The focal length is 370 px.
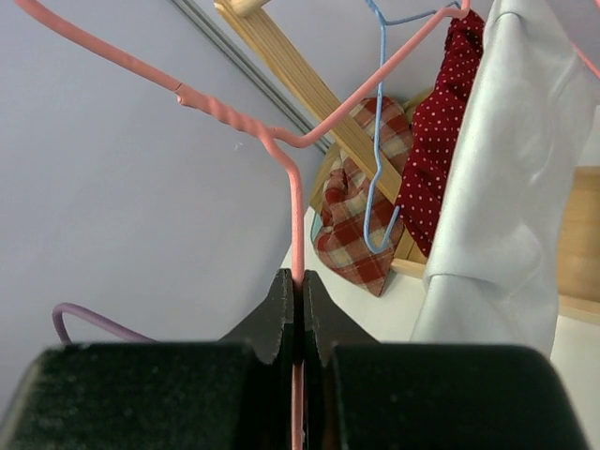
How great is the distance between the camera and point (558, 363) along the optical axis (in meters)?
0.522

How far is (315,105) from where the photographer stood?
21.66 inches

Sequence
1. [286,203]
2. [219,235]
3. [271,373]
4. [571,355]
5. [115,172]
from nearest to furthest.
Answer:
1. [271,373]
2. [571,355]
3. [115,172]
4. [219,235]
5. [286,203]

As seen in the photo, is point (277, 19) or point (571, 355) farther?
point (277, 19)

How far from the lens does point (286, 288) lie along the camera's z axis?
4.65 inches

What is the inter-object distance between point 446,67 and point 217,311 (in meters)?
0.793

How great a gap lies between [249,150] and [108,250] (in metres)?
0.443

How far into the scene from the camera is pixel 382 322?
0.747 metres

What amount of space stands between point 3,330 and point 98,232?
0.245 meters

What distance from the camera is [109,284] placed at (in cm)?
80.6

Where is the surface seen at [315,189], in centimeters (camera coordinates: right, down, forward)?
(3.0, -10.2, 95.3)

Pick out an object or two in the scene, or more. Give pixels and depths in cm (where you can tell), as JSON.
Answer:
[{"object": "skirt", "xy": [506, 187]}, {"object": "blue hanger", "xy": [377, 141]}, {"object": "checked cloth", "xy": [352, 230], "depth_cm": 75.0}, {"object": "pink wire hanger", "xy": [295, 226]}, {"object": "dotted garment", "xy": [441, 123], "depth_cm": 41.4}]

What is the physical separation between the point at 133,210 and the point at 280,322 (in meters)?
0.835

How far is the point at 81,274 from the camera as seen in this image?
0.770m

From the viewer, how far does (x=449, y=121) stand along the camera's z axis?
1.354 feet

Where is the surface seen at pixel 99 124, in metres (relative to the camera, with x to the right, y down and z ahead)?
(-0.434, -0.223, 0.774)

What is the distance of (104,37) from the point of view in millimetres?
769

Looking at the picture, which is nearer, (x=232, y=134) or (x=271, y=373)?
(x=271, y=373)
